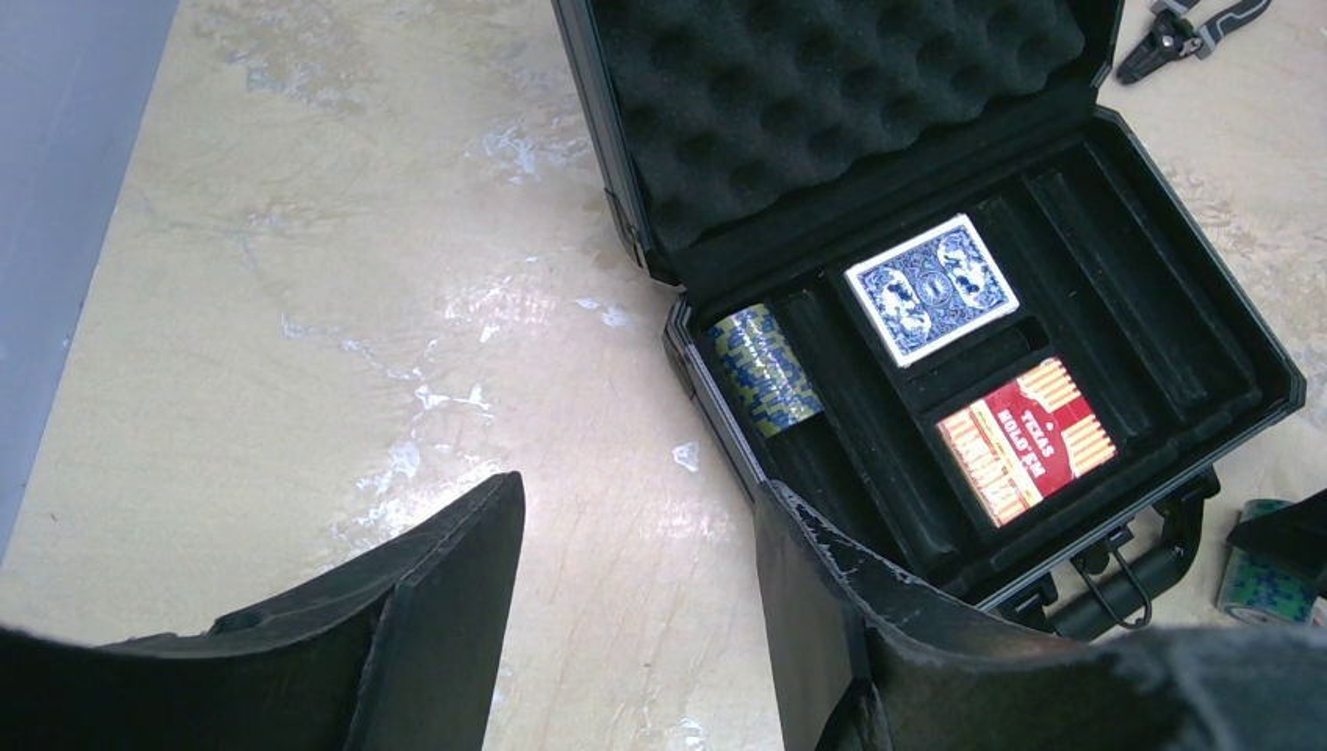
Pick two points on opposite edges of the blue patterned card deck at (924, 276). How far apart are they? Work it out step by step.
Actual size ≈ 6.5 cm
Edge pixels: (907, 241), (957, 339)
Apparent size = √((957 − 907)² + (339 − 241)²) = 110 px
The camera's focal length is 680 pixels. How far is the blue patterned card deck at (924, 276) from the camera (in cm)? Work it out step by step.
Distance from the camera = focal length × actual size ÷ apparent size = 680 × 6.5 ÷ 110 = 40.2 cm
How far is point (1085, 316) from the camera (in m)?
0.420
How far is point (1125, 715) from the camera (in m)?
0.034
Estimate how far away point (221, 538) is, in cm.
34.6
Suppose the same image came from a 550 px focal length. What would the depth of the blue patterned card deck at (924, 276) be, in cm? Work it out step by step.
Distance from the camera = focal length × actual size ÷ apparent size = 550 × 6.5 ÷ 110 = 32.5 cm
